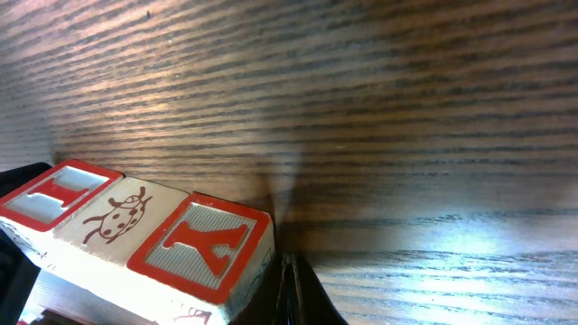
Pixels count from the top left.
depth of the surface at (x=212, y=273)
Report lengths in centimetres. Maybe 7.4 cm.
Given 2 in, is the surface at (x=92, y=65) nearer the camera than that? No.
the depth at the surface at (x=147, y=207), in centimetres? The camera is 9.2 cm from the surface at (x=147, y=207).
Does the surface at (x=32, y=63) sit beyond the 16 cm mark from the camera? No.
